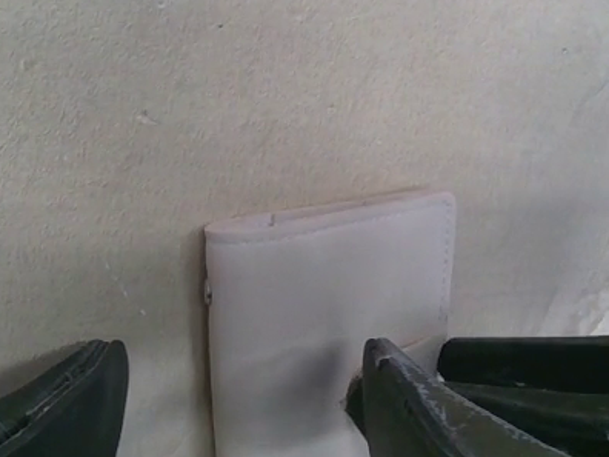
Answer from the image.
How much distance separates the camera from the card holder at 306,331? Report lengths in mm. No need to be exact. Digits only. 173
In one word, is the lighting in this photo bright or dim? Dim
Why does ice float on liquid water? Ice floats because water expands as it freezes, making ice less dense than liquid water.
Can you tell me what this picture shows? A pale, flat item with stitched edges, resembling a wallet or card holder, lies on a light textured surface with dark gripper fingers near it.
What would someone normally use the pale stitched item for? Probably holding cards or cash
